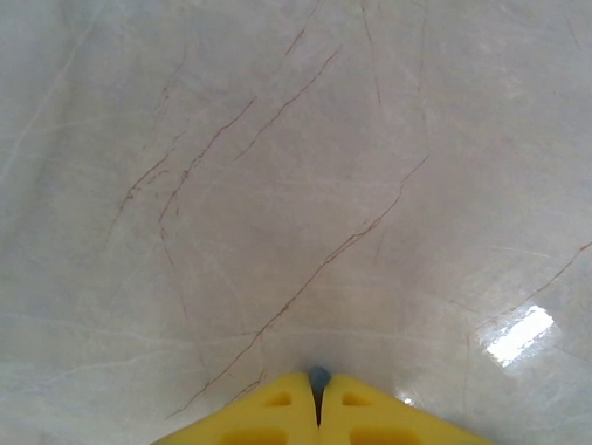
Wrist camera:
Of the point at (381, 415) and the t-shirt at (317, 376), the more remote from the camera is the t-shirt at (317, 376).
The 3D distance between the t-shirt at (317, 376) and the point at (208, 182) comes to 4.4 centimeters.
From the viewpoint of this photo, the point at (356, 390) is 8.1 centimeters away.
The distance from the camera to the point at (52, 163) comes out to 8.5 centimeters.
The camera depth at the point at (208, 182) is 8.6 centimeters.
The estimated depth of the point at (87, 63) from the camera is 8.2 centimeters.
